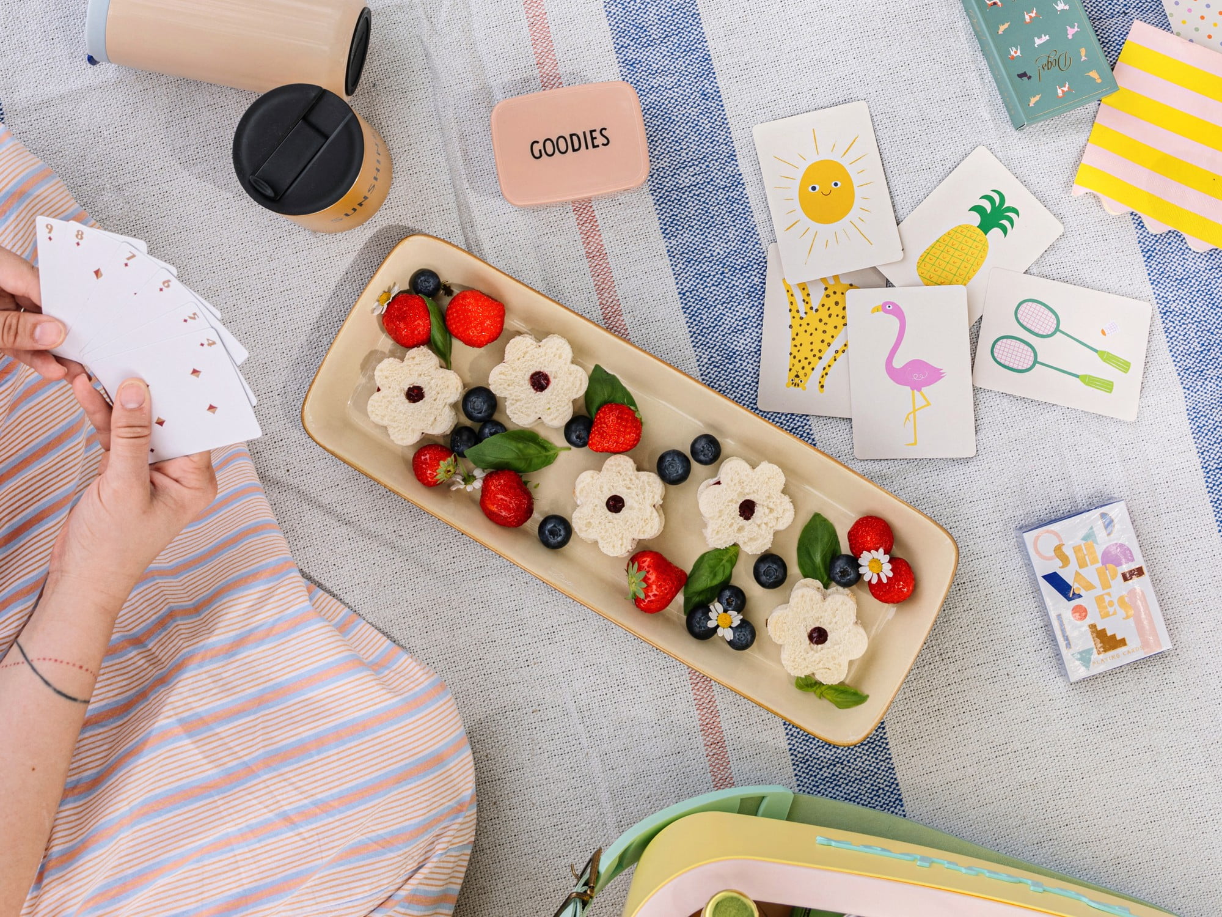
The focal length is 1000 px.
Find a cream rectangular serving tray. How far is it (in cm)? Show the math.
Position in the image: (683, 518)
Edges: (341, 327), (918, 650)
Span in the image = sqrt((918 - 341)^2 + (650 - 327)^2) = 661 px
True span ≈ 37.2 cm
Distance = focal length * true span / span in the image = 1000 * 37.2 / 661 = 56.3 cm
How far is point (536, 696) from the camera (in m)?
0.588
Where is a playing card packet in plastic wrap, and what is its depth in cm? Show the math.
Position in the image: (1096, 589)
Edges: (1071, 516), (1120, 664)
Span in the image = sqrt((1120 - 1071)^2 + (664 - 516)^2) = 156 px
True span ≈ 9.0 cm
Distance = focal length * true span / span in the image = 1000 * 9.0 / 156 = 57.7 cm
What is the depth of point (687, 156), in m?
0.593
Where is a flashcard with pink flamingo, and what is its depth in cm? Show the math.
Position in the image: (910, 373)
Edges: (904, 287), (918, 457)
Span in the image = sqrt((918 - 904)^2 + (457 - 287)^2) = 171 px
True span ≈ 9.9 cm
Distance = focal length * true span / span in the image = 1000 * 9.9 / 171 = 57.9 cm
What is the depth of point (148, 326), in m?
0.463
